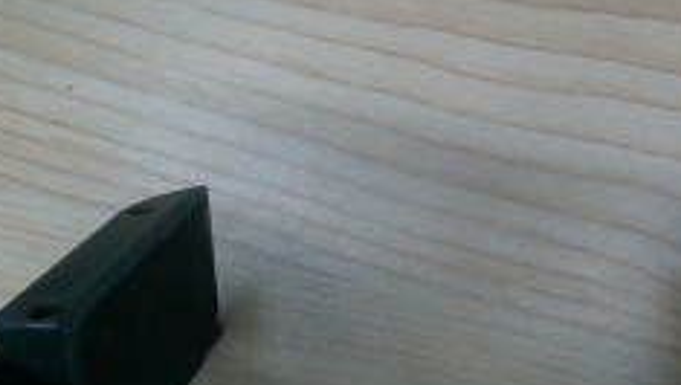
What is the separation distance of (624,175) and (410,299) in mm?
45

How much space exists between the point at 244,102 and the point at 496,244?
0.180 ft

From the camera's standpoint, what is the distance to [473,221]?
0.349ft

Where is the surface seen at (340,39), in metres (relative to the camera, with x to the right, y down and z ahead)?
(0.000, -0.031, 0.128)

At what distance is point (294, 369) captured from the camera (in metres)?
0.098

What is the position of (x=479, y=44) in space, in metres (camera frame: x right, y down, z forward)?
(0.028, -0.030, 0.124)

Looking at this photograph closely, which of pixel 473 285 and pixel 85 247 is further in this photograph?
pixel 473 285

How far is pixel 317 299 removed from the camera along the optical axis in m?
0.103

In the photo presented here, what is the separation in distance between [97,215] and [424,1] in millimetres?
76

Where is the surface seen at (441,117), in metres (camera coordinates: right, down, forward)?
(0.019, -0.014, 0.117)

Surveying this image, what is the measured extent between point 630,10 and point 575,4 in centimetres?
1.1

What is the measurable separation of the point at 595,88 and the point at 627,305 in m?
0.043

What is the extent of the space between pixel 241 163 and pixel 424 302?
0.137ft

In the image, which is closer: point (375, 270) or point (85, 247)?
point (85, 247)

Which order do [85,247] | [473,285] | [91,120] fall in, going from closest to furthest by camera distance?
[85,247]
[473,285]
[91,120]

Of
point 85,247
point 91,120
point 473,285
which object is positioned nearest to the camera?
point 85,247

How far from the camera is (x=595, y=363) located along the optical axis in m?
0.093

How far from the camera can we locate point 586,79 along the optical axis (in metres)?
0.118

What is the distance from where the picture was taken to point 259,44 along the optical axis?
5.10 inches

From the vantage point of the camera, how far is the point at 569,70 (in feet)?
0.391

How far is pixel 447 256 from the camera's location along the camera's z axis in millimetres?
104

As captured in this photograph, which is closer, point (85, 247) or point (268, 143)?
point (85, 247)

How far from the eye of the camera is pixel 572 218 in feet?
0.344
